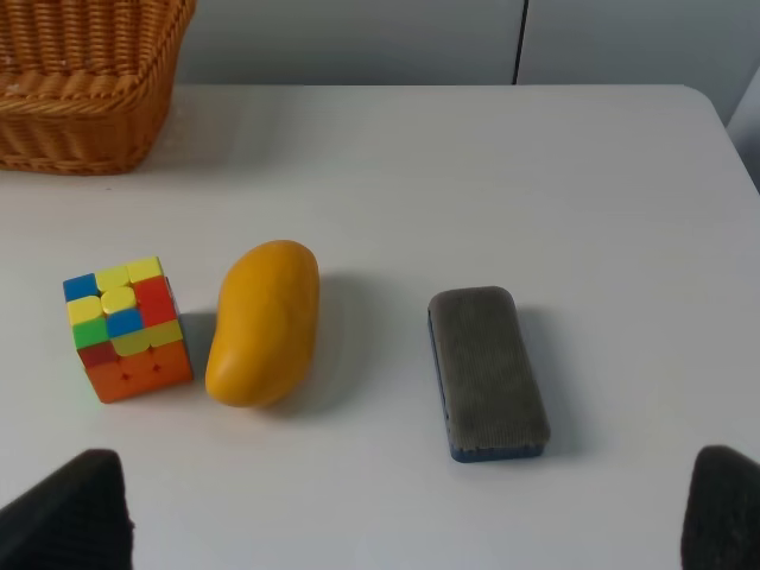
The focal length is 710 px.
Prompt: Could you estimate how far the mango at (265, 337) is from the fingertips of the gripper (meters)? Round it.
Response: roughly 0.29 m

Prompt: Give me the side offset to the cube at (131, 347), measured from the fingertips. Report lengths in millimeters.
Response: Just about 141 mm to the left.

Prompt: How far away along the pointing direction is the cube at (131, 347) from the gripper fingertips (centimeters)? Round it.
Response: About 26 cm.

